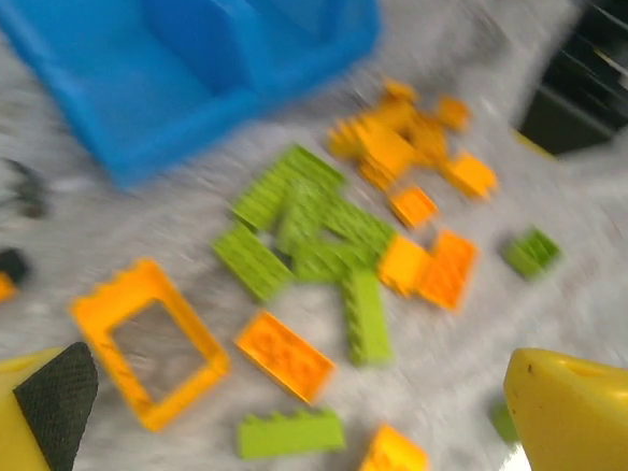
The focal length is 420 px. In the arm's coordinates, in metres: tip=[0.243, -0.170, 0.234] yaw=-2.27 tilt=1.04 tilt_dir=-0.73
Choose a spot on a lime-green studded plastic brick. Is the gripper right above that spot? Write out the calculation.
Lime-green studded plastic brick: pixel (307, 432)
Spot straight below the gripper: (278, 448)
Offset right in the image: about 0.018 m
Offset up in the image: about 0.008 m
Image right, in the arm's axes = (cos(yaw), sin(yaw)) = (cos(-2.27), sin(-2.27)) = (-0.644, -0.765)
Image up, in the arm's axes = (-sin(yaw), cos(yaw)) = (0.765, -0.644)
Move = offset right * image right + offset up * image up = 0.018 * (-0.644, -0.765) + 0.008 * (0.765, -0.644) = (-0.005, -0.019) m
New position = tip + move = (0.243, -0.170) + (-0.005, -0.019) = (0.238, -0.189) m
Distance to move = sqrt((-0.005)^2 + (-0.019)^2) = 0.01965 m
Lined up (within 0.02 m)? 0.01965 < 0.02, so yes
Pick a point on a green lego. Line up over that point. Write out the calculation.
Green lego: pixel (368, 331)
Spot straight below the gripper: (278, 448)
Offset right in the image: about 0.061 m
Offset up in the image: about 0.072 m
Image right, in the arm's axes = (cos(yaw), sin(yaw)) = (cos(-2.27), sin(-2.27)) = (-0.644, -0.765)
Image up, in the arm's axes = (-sin(yaw), cos(yaw)) = (0.765, -0.644)
Move = offset right * image right + offset up * image up = 0.061 * (-0.644, -0.765) + 0.072 * (0.765, -0.644) = (0.016, -0.093) m
New position = tip + move = (0.243, -0.170) + (0.016, -0.093) = (0.259, -0.263) m
Distance to move = sqrt(0.016^2 + (-0.093)^2) = 0.094 m
Lined up already (within 0.02 m)? 0.094 >= 0.02, so no
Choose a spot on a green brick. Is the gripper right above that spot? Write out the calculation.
Green brick: pixel (320, 260)
Spot straight below the gripper: (278, 448)
Offset right in the image: about 0.031 m
Offset up in the image: about 0.131 m
Image right, in the arm's axes = (cos(yaw), sin(yaw)) = (cos(-2.27), sin(-2.27)) = (-0.644, -0.765)
Image up, in the arm's axes = (-sin(yaw), cos(yaw)) = (0.765, -0.644)
Move = offset right * image right + offset up * image up = 0.031 * (-0.644, -0.765) + 0.131 * (0.765, -0.644) = (0.080, -0.108) m
New position = tip + move = (0.243, -0.170) + (0.080, -0.108) = (0.323, -0.278) m
Distance to move = sqrt(0.080^2 + (-0.108)^2) = 0.134 m
Lined up (within 0.02 m)? 0.134 >= 0.02, so no
